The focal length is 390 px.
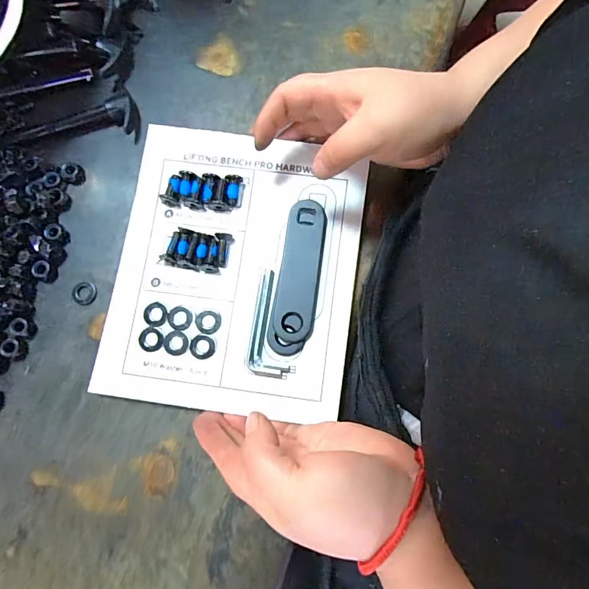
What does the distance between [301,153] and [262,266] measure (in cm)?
10.1

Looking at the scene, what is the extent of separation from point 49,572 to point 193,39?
458 millimetres

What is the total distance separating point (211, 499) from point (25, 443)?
0.151m

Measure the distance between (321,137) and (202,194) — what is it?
10.8 cm

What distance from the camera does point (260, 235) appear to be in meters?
0.321

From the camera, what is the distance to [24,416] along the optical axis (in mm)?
310

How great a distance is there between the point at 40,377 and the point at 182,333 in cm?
12.2

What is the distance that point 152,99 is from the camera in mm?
359

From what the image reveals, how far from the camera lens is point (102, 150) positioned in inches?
13.89

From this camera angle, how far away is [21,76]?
13.68 inches

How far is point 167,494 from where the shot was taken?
0.297 meters

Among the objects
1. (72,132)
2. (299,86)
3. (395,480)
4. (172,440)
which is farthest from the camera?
(72,132)

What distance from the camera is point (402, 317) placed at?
0.931ft

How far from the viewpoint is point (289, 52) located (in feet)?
1.213

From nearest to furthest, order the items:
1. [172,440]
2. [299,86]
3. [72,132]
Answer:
[299,86] < [172,440] < [72,132]

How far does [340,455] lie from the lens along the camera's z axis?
21.3cm

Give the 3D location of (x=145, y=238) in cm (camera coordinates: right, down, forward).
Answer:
(-12.3, -4.6, 32.6)

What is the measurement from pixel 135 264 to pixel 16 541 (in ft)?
0.723

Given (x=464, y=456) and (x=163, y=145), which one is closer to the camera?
(x=464, y=456)

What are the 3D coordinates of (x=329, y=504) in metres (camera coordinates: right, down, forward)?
(0.017, 0.103, 0.194)

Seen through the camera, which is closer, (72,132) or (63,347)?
(63,347)

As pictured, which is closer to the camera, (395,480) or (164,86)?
(395,480)

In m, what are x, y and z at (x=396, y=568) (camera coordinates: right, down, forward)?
(0.049, 0.133, 0.191)
